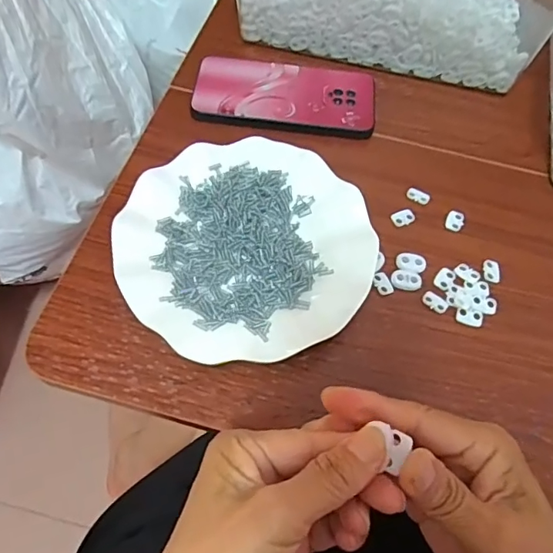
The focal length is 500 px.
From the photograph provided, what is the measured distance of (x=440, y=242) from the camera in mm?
399

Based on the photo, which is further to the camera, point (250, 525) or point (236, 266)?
point (236, 266)

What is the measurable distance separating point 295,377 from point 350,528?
130 millimetres

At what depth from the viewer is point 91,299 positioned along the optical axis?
0.358 metres

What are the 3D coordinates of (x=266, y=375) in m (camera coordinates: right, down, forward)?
(-0.007, 0.067, 0.341)

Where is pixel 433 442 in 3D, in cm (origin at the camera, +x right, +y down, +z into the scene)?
(7.4, 7.8, 23.7)

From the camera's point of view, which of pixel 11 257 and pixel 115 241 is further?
pixel 11 257

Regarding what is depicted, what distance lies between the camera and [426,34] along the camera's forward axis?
45.4 centimetres

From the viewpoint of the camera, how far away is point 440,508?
0.709 ft

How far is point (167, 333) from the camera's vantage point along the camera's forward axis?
32.7 cm

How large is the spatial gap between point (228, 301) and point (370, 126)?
0.694 ft

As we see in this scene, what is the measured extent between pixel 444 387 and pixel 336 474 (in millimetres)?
162

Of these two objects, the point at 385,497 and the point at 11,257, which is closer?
the point at 385,497

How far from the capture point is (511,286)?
0.382 m

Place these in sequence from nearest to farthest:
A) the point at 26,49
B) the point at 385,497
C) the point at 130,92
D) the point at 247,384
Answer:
1. the point at 385,497
2. the point at 247,384
3. the point at 26,49
4. the point at 130,92

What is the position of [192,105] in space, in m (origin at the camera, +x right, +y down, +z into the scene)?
(-0.074, -0.152, 0.446)

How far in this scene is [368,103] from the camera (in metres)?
0.459

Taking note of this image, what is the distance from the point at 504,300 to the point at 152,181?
0.926 ft

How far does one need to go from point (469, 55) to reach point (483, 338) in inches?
10.52

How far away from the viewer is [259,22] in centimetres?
48.5

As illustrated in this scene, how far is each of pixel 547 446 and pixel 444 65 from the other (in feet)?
1.129

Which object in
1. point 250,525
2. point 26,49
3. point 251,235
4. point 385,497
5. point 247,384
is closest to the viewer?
point 250,525

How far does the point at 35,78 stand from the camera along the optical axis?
60.3 centimetres
